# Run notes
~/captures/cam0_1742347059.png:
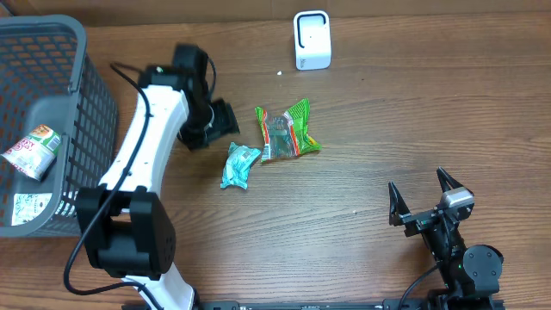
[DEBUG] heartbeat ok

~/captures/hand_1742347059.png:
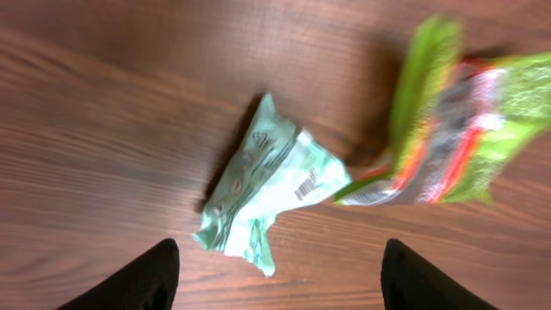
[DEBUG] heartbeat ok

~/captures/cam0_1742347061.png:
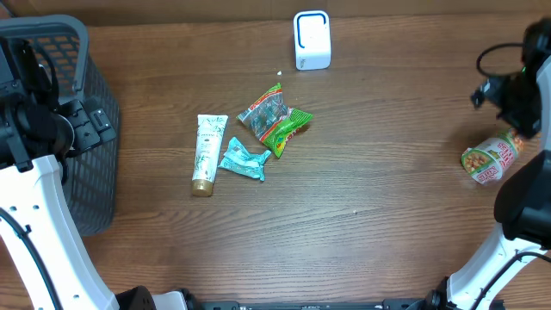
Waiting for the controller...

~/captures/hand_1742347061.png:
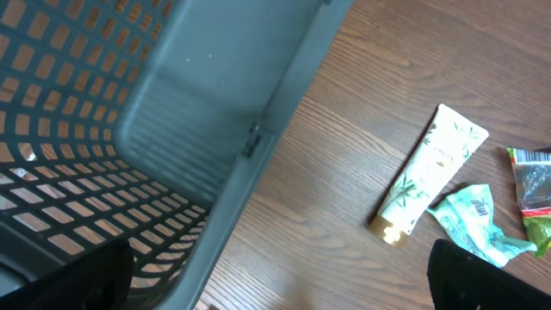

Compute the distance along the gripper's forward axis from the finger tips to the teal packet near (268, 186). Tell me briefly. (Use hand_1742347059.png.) About 8.0 centimeters.
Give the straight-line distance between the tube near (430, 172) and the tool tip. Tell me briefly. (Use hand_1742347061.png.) That's about 35.8 centimeters.
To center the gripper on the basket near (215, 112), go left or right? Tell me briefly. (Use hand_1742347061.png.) I'm going with left.
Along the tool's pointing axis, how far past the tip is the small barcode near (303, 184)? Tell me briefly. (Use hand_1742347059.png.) Around 9.0 centimeters forward.
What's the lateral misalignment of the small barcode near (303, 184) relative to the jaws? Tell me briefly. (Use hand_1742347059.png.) Close to 1.8 centimeters right.
